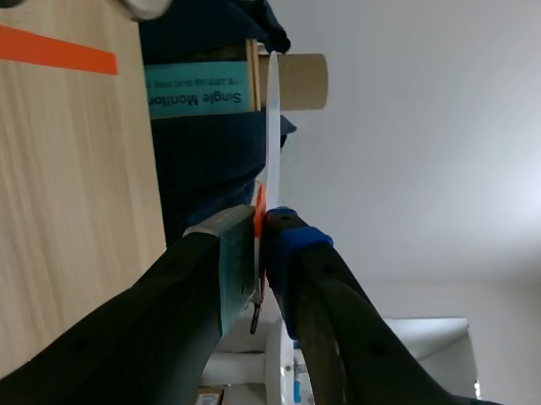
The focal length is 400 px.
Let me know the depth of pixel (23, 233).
26.8cm
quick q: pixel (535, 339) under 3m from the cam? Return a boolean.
true
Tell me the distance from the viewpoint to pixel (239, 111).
53.6cm
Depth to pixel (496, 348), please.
209.7cm
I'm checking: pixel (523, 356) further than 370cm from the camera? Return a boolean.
false
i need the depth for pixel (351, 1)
87.2cm
